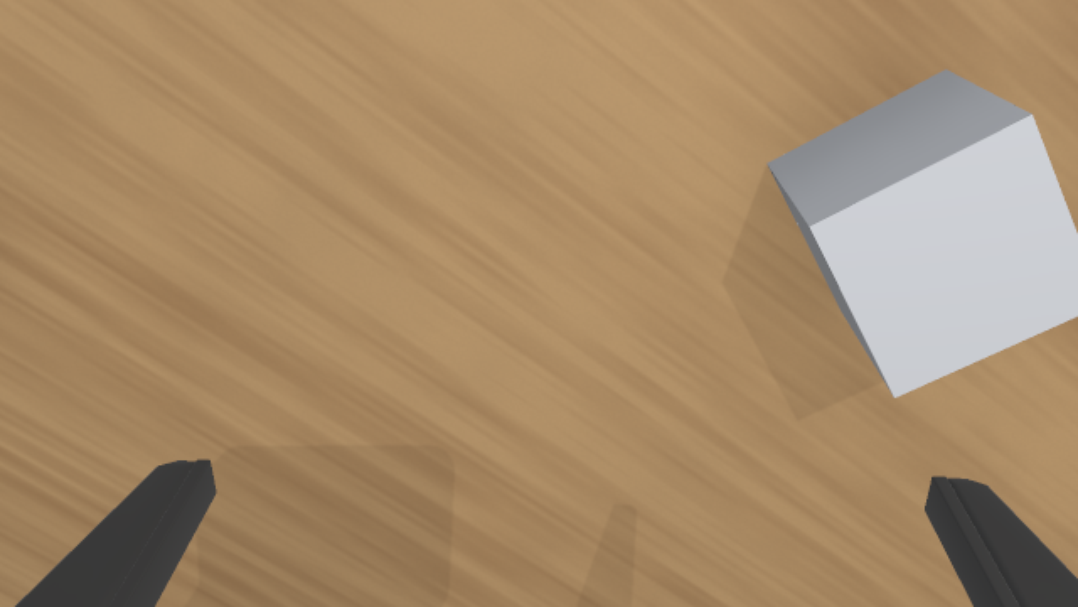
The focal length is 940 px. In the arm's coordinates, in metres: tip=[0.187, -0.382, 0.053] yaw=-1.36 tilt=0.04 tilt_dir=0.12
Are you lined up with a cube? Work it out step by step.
Cube: pixel (935, 228)
Spot straight below the gripper: (570, 167)
Error right in the image ≈ 0.070 m
Error up in the image ≈ 0.001 m
Image right, in the arm's axes = (cos(yaw), sin(yaw)) = (cos(-1.36), sin(-1.36)) = (0.209, -0.978)
Image up, in the arm's axes = (-sin(yaw), cos(yaw)) = (0.978, 0.209)
Move = error right · image right + error up · image up = 0.070 · (0.209, -0.978) + 0.001 · (0.978, 0.209) = (0.016, -0.068) m
Goal = tip + move = (0.187, -0.382) + (0.016, -0.068) = (0.203, -0.450) m
Distance to move = √(0.016² + (-0.068)²) = 0.070 m
Lined up (within 0.02 m)? 0.070 ≥ 0.02, so no
